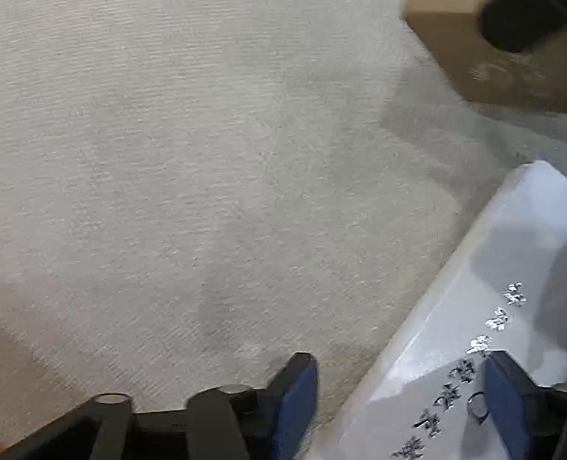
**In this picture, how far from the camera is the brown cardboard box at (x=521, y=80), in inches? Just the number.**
6

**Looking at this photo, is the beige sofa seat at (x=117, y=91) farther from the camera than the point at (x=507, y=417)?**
yes

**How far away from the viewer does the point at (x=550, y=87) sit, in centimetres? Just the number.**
14

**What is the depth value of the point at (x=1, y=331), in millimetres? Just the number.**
184

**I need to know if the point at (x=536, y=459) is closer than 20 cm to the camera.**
yes

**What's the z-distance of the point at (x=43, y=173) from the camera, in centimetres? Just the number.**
21

